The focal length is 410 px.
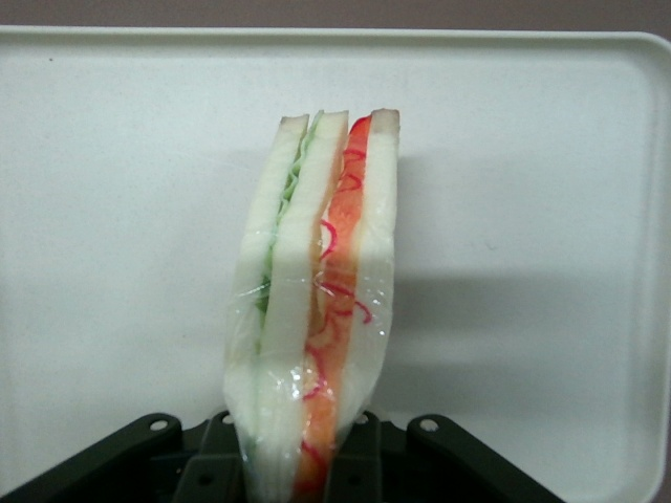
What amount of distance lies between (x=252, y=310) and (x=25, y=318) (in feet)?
0.579

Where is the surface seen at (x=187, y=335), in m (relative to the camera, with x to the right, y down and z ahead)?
(-0.082, 0.043, 0.219)

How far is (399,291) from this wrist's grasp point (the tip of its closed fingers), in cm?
8.0

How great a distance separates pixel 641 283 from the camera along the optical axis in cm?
22.6

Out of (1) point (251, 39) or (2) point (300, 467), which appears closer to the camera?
(2) point (300, 467)

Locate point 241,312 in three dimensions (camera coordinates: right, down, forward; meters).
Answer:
(-0.027, 0.015, 0.113)

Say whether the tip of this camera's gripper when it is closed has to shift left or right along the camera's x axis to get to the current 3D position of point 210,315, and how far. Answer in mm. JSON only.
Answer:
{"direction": "left", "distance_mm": 57}

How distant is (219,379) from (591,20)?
27.4cm

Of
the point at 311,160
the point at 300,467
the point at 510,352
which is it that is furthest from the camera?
the point at 510,352

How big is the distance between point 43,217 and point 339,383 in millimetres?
193

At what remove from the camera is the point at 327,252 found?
117mm

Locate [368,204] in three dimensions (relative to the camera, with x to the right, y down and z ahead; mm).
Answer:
(9, -16, 127)

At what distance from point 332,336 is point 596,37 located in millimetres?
215

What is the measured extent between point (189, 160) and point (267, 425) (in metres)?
0.155

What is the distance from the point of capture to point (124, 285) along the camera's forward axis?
0.215 metres

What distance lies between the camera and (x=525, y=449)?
234 millimetres

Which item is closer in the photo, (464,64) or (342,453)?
(342,453)

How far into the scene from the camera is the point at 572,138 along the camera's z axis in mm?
216

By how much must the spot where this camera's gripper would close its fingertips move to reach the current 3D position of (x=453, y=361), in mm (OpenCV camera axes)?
(76, 5, 62)

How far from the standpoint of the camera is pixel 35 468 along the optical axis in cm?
22.3

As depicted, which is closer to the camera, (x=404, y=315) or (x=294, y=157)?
(x=294, y=157)

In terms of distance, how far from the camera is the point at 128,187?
21.0cm

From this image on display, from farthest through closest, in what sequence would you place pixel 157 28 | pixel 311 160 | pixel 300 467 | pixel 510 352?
1. pixel 510 352
2. pixel 157 28
3. pixel 311 160
4. pixel 300 467

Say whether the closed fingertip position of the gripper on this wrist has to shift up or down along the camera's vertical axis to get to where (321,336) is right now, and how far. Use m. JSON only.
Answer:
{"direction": "up", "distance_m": 0.031}

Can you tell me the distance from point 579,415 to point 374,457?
196 millimetres

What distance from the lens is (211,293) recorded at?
217 millimetres

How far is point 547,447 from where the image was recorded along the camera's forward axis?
234mm
